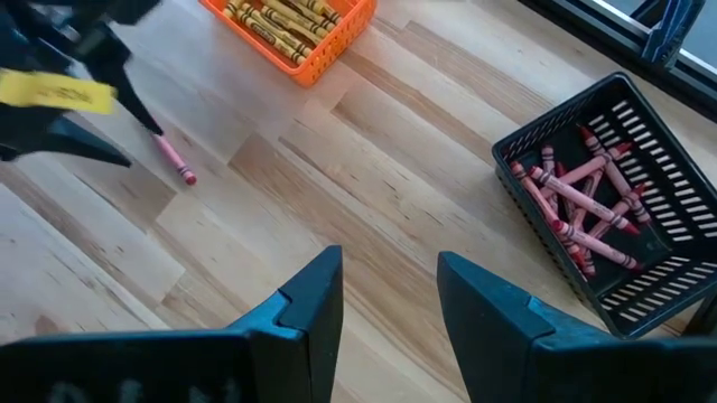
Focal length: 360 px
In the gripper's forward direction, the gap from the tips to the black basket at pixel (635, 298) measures 123 mm.
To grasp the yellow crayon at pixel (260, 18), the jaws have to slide left.
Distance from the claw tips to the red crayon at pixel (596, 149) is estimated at 263 mm.
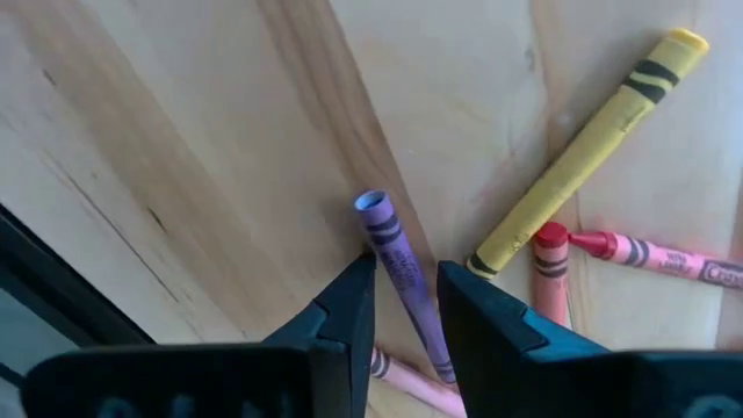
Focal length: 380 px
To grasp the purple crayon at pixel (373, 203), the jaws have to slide left.
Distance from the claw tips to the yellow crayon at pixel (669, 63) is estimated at 78 mm.
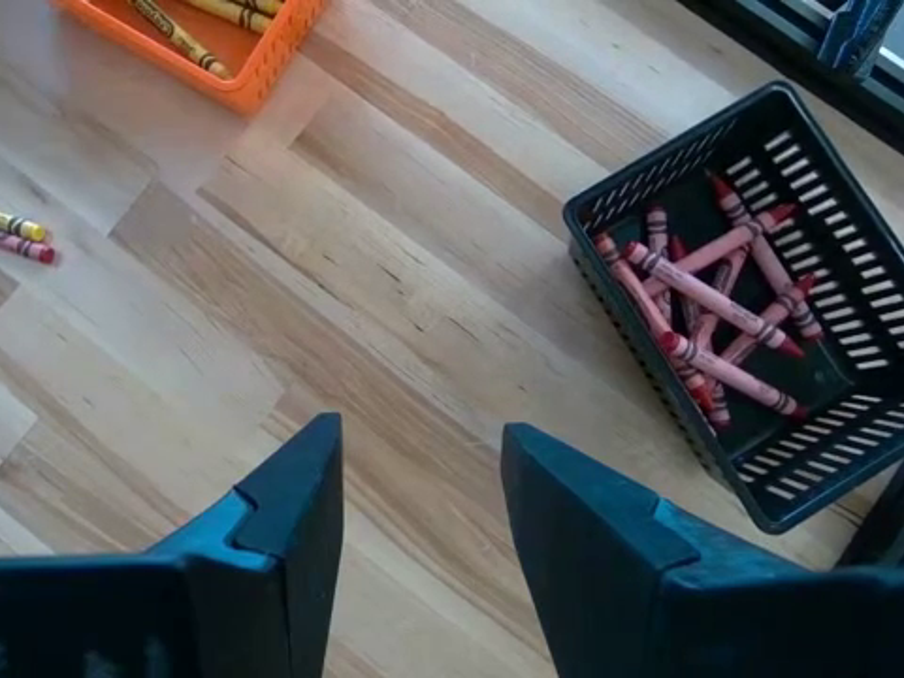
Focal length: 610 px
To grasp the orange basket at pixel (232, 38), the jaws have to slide left.
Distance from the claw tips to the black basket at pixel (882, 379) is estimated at 275 mm.
